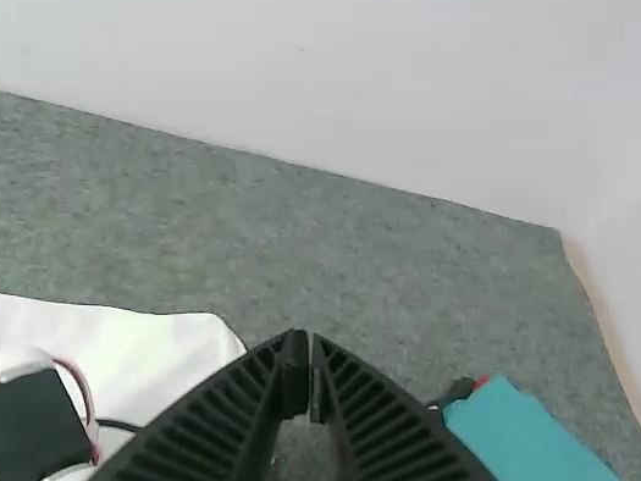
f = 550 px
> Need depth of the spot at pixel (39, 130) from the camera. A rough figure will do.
52cm.
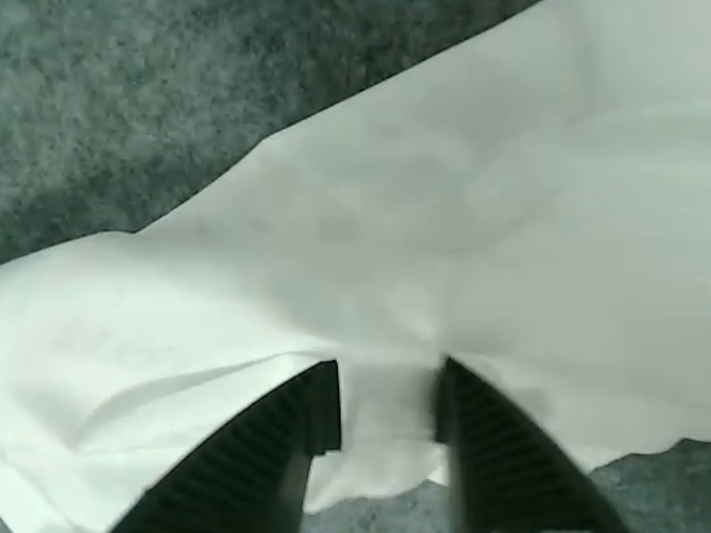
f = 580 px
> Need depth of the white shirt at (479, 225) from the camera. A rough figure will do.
15cm.
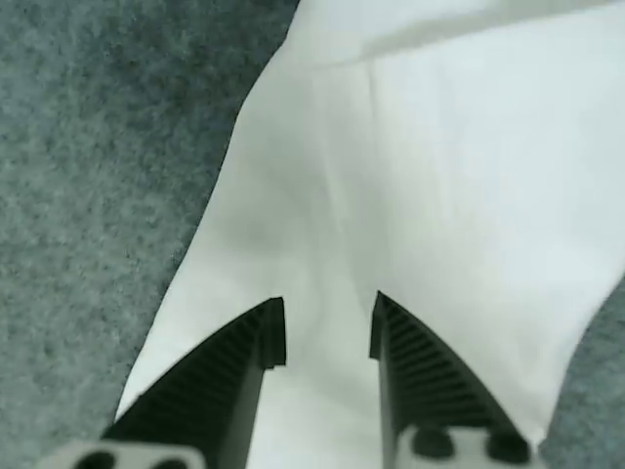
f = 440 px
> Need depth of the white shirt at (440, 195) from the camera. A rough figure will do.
14cm.
